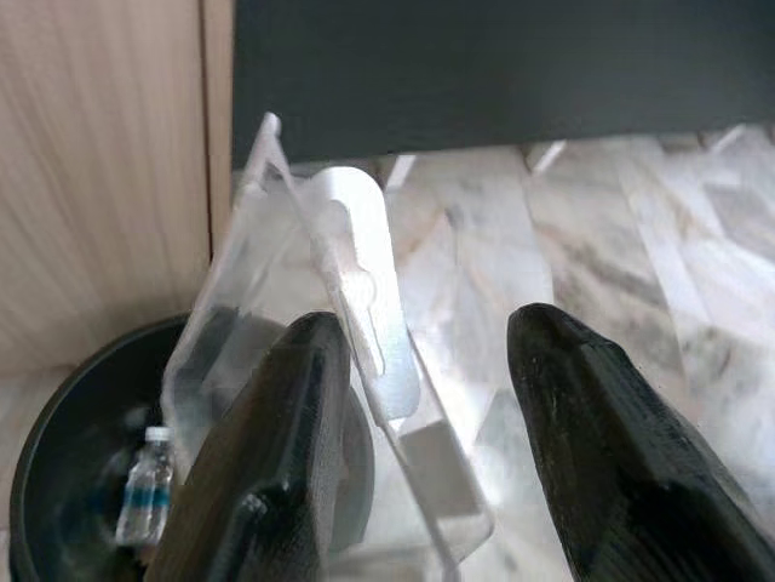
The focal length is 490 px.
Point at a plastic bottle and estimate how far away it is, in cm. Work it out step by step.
Pixel: (147, 491)
Endpoints: (127, 482), (169, 491)
Span in pixels = √((169 − 127)² + (491 − 482)²) = 43 px
Real span ≈ 4.8 cm
Distance from the camera = focal length × real span ÷ span in pixels = 490 × 4.8 ÷ 43 = 54.7 cm
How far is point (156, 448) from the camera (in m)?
0.60
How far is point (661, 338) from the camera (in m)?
1.03
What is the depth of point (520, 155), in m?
1.14
